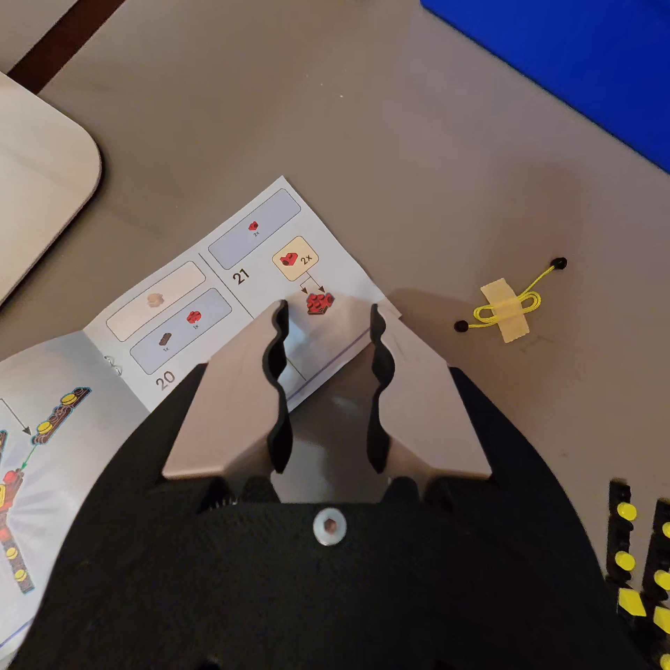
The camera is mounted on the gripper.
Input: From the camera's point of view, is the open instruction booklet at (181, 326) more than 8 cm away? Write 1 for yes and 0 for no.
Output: 1
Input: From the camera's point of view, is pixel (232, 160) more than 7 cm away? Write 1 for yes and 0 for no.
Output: 1
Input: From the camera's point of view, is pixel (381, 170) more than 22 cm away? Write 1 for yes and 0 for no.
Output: 0
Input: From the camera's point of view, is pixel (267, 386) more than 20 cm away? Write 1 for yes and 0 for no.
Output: 0
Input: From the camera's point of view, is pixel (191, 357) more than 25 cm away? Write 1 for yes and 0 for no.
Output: 0
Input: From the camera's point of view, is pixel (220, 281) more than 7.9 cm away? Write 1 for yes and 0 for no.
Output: 1
